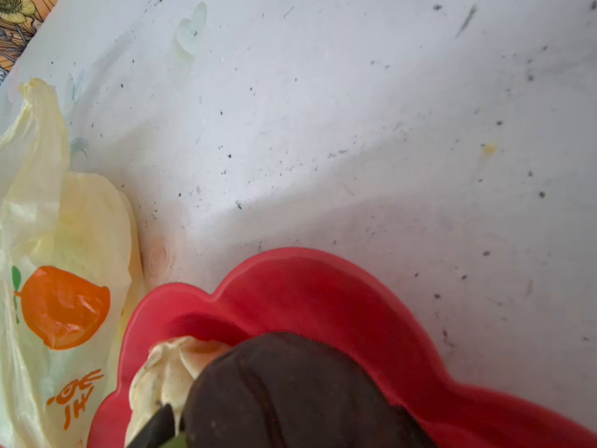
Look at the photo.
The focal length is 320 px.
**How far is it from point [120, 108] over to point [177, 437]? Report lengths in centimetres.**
They're about 28.7 centimetres apart.

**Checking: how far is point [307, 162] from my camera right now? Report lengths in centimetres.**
The camera is 16.8 centimetres from point [307, 162].

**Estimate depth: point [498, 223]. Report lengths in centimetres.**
12.2 centimetres, roughly.

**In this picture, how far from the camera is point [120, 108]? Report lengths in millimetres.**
282 millimetres.

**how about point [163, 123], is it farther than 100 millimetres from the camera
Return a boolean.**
true

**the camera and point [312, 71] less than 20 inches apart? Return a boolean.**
true

